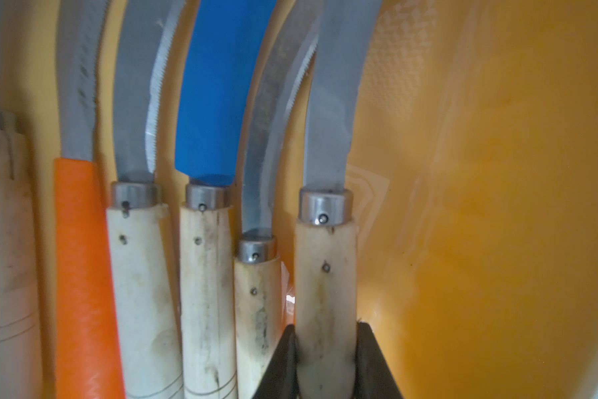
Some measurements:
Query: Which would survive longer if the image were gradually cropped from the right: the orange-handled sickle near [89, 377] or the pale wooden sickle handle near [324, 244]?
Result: the orange-handled sickle
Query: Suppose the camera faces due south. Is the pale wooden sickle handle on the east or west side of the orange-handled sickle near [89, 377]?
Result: west
